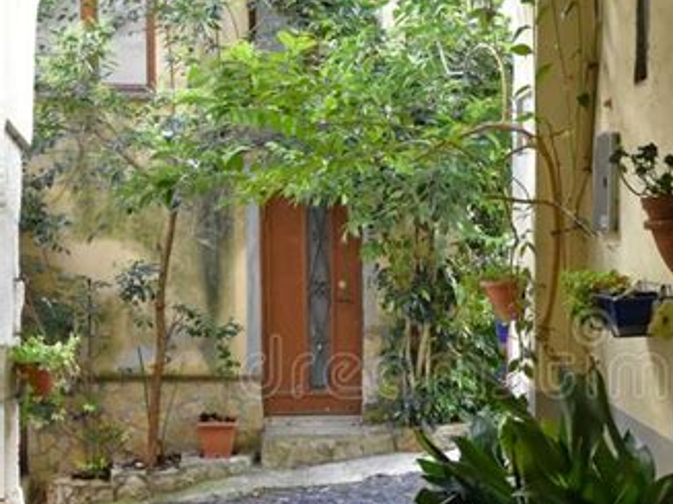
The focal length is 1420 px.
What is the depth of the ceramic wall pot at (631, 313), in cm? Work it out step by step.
Opposite edges: (595, 301), (658, 301)
Real span ≈ 22.5 cm
Apparent span = 658 − 595 = 63 px
Distance from the camera = focal length × real span / apparent span = 1420 × 22.5 / 63 = 507.1 cm
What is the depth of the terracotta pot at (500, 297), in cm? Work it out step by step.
Opposite edges: (504, 276), (504, 322)
Real span ≈ 21.4 cm
Apparent span = 322 − 276 = 46 px
Distance from the camera = focal length × real span / apparent span = 1420 × 21.4 / 46 = 660.6 cm
